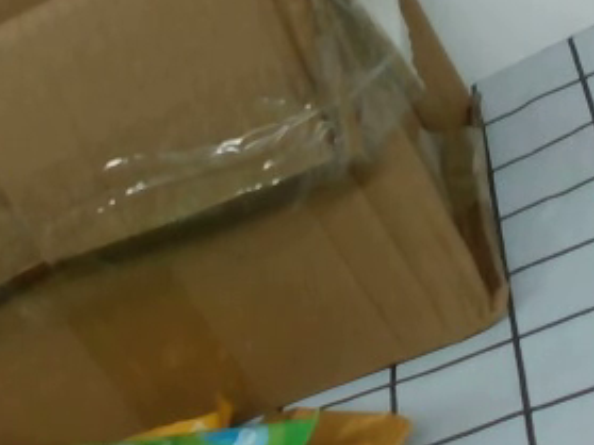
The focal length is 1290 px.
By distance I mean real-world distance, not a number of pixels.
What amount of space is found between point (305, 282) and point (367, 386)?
5.3 cm

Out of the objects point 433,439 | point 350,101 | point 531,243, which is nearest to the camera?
point 350,101

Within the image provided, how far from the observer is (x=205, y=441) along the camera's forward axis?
0.384m

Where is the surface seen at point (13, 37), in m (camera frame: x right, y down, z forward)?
(-0.088, -0.058, 0.400)

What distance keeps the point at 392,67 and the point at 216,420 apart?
14.9cm

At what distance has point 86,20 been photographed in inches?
15.56

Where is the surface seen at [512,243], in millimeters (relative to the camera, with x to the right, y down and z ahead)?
(84, 9, 515)

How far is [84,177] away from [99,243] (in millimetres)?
26

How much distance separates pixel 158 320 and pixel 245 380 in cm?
4.4

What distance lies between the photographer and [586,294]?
1.546ft

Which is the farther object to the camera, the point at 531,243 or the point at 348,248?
the point at 531,243

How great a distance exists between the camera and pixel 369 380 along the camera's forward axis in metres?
0.491

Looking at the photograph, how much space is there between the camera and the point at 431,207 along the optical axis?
0.452 m

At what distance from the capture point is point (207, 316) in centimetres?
47.2

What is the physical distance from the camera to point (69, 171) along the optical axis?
16.63 inches

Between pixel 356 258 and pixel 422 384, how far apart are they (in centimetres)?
5.6

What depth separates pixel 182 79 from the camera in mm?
403

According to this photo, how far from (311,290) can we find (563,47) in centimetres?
21.4

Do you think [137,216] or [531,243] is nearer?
[137,216]

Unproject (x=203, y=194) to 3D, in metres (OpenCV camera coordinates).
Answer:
(-0.031, -0.009, 0.425)

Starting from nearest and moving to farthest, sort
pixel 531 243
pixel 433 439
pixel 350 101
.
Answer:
pixel 350 101, pixel 433 439, pixel 531 243

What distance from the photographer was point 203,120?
0.411 m
